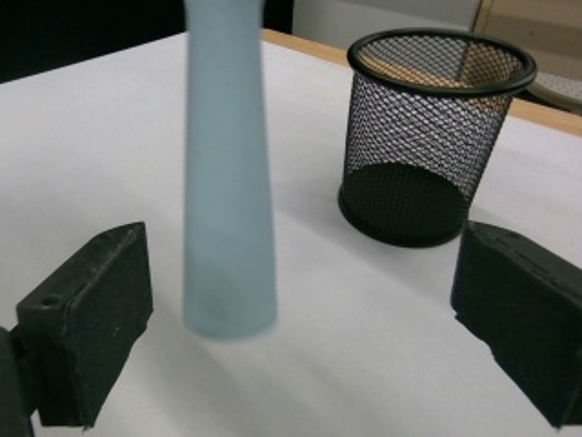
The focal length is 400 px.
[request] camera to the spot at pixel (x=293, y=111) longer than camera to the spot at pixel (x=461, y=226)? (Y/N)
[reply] Y.
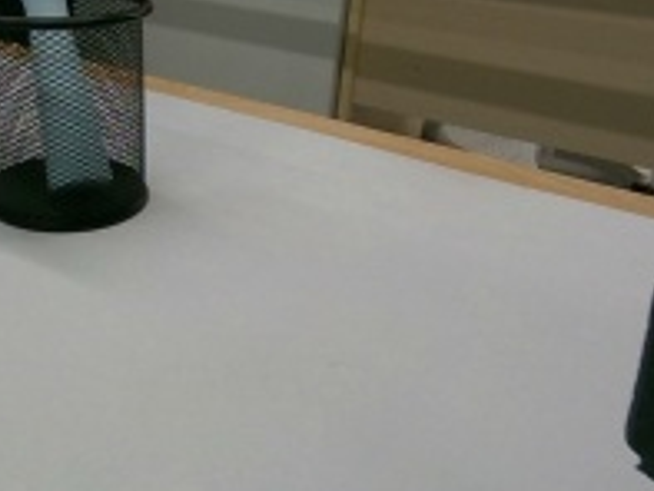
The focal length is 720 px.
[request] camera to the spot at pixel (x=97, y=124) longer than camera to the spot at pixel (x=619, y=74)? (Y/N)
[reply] N.
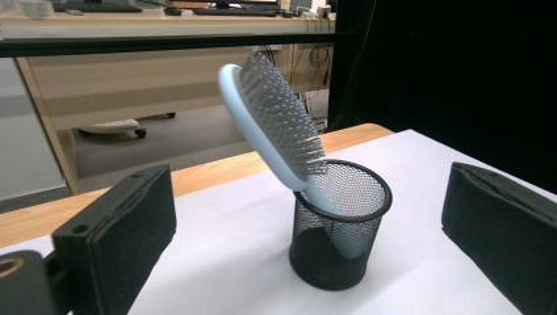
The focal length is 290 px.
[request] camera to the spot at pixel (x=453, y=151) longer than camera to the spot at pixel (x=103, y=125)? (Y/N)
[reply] N.
